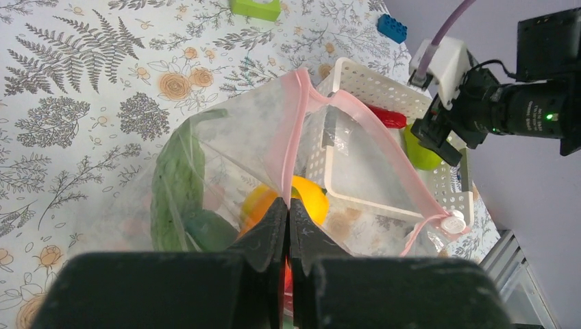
How far past the fingertips, in the pointing direction, is the red pepper at (394,120)?
12.9 in
How far past the fingertips, in the pointing direction, is the white basket at (372,87)?
12.9 in
How far do the fingertips need to slide left or right to match up with the white basket at (372,87)?
right 5.2 in
